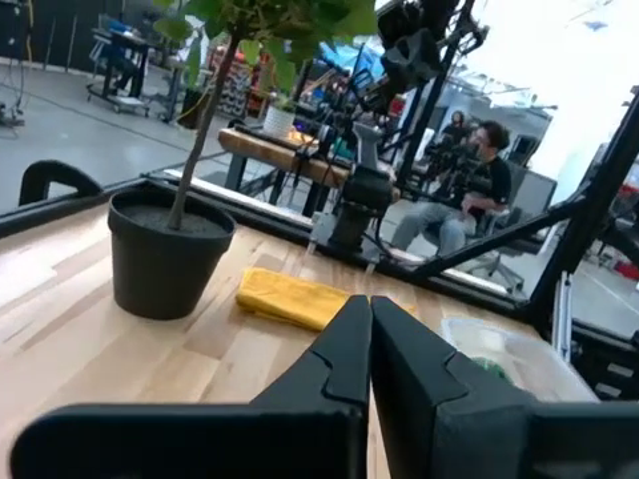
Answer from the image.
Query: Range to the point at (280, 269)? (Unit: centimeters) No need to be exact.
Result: 64 centimeters
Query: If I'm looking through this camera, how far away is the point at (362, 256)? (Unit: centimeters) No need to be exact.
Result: 74 centimeters
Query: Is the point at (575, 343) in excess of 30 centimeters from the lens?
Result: yes
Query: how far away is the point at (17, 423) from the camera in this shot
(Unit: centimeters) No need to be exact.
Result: 28 centimeters
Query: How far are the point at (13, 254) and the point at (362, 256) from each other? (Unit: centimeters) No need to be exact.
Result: 49 centimeters
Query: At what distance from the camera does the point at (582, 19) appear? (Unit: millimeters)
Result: 3979 millimeters
